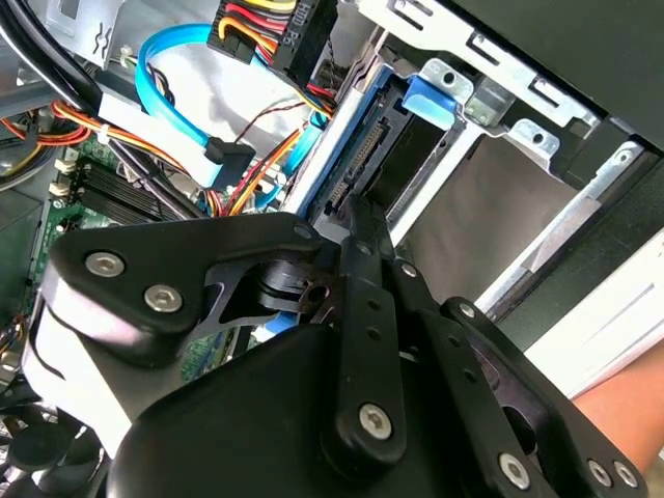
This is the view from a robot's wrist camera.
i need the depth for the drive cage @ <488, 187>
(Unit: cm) roughly 23.2cm
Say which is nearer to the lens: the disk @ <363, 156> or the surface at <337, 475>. the surface at <337, 475>
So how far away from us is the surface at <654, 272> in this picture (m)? roughly 0.336m
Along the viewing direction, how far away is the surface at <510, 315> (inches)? roughly 5.8in
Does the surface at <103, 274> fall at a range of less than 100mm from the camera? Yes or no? yes
